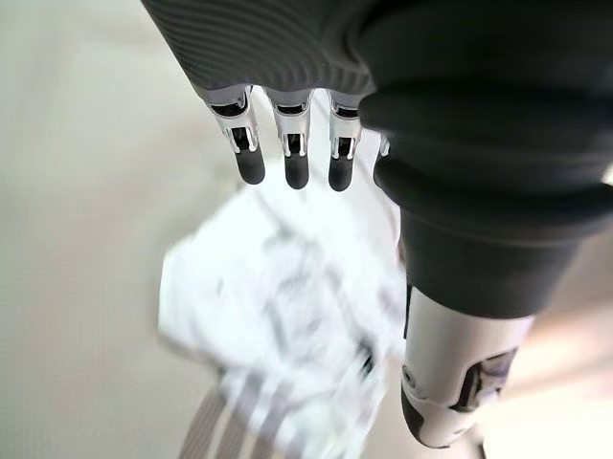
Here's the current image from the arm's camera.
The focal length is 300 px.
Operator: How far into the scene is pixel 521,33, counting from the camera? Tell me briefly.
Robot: The z-distance from the camera to pixel 521,33 is 4.3 cm.
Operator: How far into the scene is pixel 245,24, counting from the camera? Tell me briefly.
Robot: The z-distance from the camera to pixel 245,24 is 6.2 cm.
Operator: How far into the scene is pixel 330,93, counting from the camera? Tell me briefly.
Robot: The z-distance from the camera to pixel 330,93 is 10.5 cm.
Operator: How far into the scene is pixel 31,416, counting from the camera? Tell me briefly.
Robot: The z-distance from the camera to pixel 31,416 is 11.7 cm.
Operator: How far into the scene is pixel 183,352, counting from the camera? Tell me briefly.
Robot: The z-distance from the camera to pixel 183,352 is 15.2 cm.
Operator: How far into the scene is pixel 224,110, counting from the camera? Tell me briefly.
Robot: The z-distance from the camera to pixel 224,110 is 11.4 cm.
